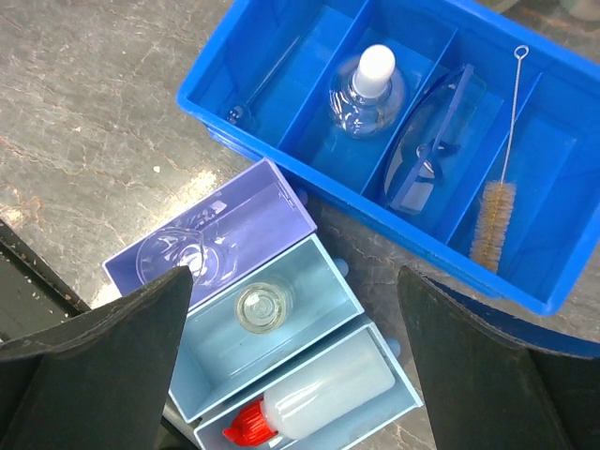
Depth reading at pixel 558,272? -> About 0.280 metres.
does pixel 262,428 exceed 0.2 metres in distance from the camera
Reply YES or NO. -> YES.
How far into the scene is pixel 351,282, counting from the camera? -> About 0.364 metres.
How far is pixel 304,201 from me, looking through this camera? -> About 0.334 metres.
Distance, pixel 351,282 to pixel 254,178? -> About 0.139 metres.
